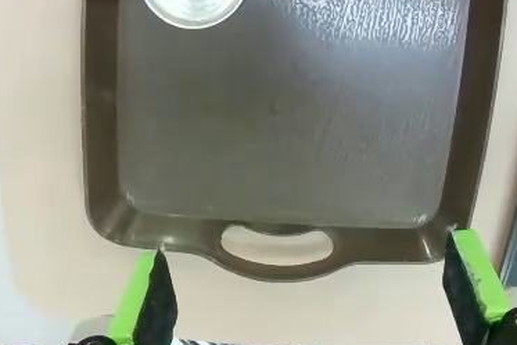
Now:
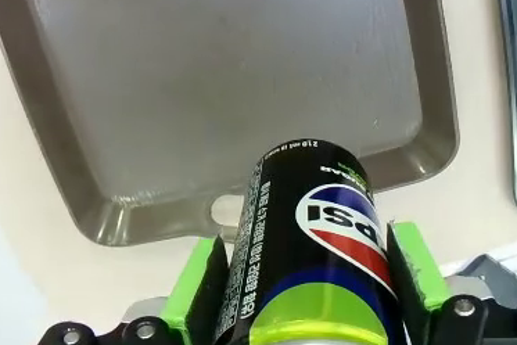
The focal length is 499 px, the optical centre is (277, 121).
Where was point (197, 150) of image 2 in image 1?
[229, 177]
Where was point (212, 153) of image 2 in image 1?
[242, 184]
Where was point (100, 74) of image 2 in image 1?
[164, 75]
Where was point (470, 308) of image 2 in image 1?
on the gripper
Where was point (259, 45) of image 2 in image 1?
[322, 99]
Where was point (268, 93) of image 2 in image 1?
[313, 145]
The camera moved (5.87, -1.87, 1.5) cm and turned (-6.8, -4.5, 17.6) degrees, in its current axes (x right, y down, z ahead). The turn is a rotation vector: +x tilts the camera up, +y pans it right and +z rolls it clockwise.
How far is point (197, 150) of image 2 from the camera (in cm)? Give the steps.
Same point in image 1: (229, 177)
Lens distortion: small
Without the rotation = (229, 177) rotated by (6.8, 4.5, -17.6) degrees = (278, 124)
Disparity in x = 278 - 197 = 81 px
Pixels from centre = 278 - 277 = 1 px
Depth = (focal length * move right - pixels from centre * move ahead) / disparity = (499 * 5.87 - 1 * 1.5) / 81 = (2929.13 - 1.5) / 81 = 2927.63 / 81 = 36.1 cm
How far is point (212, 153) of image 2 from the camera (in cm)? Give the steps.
Same point in image 1: (242, 184)
Lens distortion: small
Without the rotation = (242, 184) rotated by (6.8, 4.5, -17.6) degrees = (292, 127)
Disparity in x = 292 - 212 = 80 px
Pixels from centre = 292 - 277 = 15 px
Depth = (focal length * move right - pixels from centre * move ahead) / disparity = (499 * 5.87 - 15 * 1.5) / 80 = (2929.13 - 22.5) / 80 = 2906.63 / 80 = 36.3 cm
